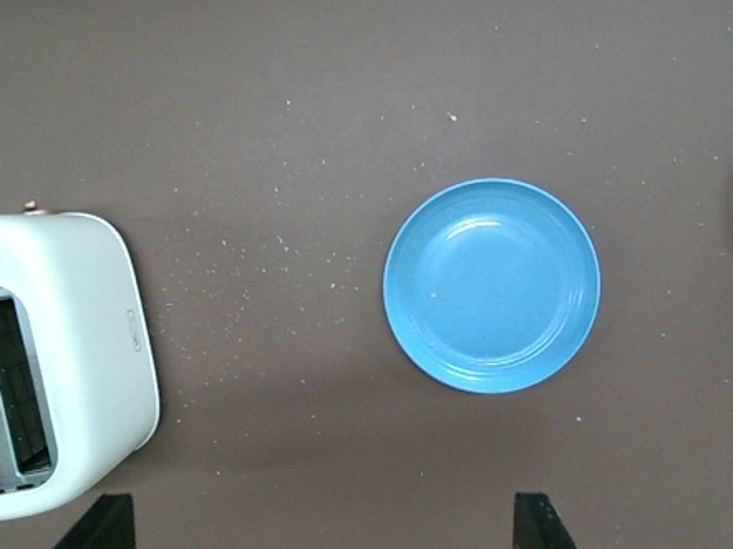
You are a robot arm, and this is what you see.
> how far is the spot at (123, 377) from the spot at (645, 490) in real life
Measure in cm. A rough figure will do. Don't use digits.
Fifty centimetres
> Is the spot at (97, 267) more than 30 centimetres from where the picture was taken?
Yes
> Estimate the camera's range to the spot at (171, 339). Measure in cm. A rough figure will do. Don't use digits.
Sixty-two centimetres
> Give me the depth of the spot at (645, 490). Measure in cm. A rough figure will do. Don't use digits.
Sixty-three centimetres
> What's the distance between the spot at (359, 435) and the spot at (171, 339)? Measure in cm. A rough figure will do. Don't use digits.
Twenty centimetres
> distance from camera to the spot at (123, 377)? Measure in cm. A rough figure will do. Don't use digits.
Fifty-four centimetres
